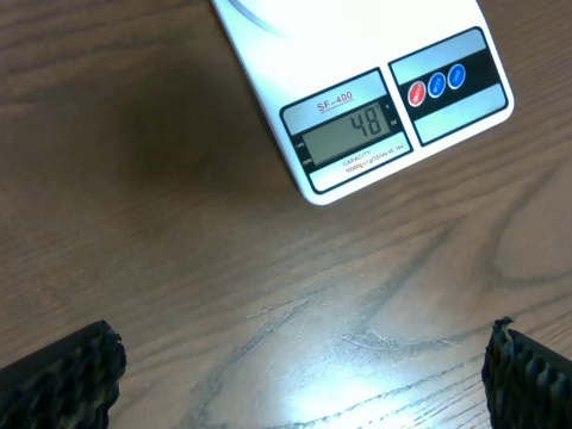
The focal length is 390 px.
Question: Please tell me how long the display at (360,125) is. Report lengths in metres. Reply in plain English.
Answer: A ruler laid along the display at (360,125) would read about 0.050 metres.

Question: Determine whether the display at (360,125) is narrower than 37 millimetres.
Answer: yes

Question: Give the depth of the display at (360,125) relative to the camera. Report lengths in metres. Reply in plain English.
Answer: The display at (360,125) sits 0.231 metres from the camera.

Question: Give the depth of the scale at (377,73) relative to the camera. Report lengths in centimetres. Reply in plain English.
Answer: The z-distance from the camera to the scale at (377,73) is 23.2 centimetres.

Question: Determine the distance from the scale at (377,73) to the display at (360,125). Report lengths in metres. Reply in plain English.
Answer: The segment joining the scale at (377,73) and the display at (360,125) has a length of 0.033 metres.

